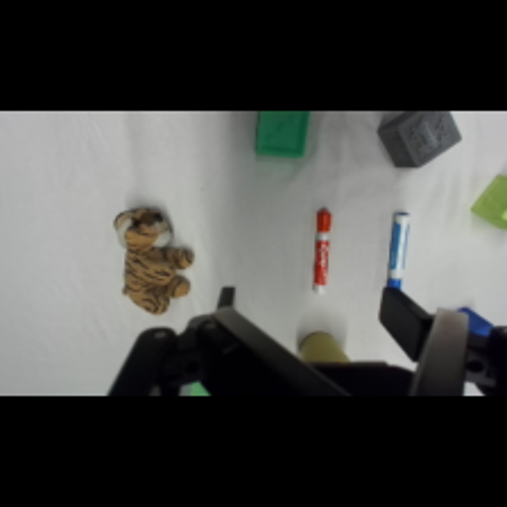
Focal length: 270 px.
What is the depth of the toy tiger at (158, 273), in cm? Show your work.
Physical size ≈ 13.5 cm
Opposite edges: (149, 207), (163, 310)
Apparent size = √((163 - 149)² + (310 - 207)²) = 104 px
Depth = focal length × physical size / apparent size = 270 × 13.5 / 104 = 35.0 cm
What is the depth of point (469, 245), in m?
0.41
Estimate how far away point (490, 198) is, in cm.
38.6
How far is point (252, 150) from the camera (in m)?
0.37
